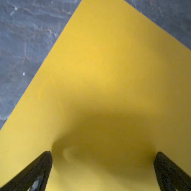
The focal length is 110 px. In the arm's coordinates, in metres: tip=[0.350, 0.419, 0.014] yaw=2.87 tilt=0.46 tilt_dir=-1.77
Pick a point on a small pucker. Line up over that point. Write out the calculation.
Small pucker: at (67, 153)
Spot straight below the gripper: (102, 154)
Error right in the picture ≈ -0.032 m
Error up in the picture ≈ 0.000 m
Picture right, in the arm's axes = (cos(yaw), sin(yaw)) = (cos(2.87), sin(2.87)) = (-0.963, 0.268)
Picture up, in the arm's axes = (-sin(yaw), cos(yaw)) = (-0.268, -0.963)
Move = error right × picture right + error up × picture up = -0.032 × (-0.963, 0.268) + 0.000 × (-0.268, -0.963) = (0.031, -0.009) m
New position = tip + move = (0.350, 0.419) + (0.031, -0.009) = (0.381, 0.410) m
Distance to move = √(0.031² + (-0.009)²) = 0.032 m
Lined up already (within 0.02 m)? 0.032 ≥ 0.02, so no
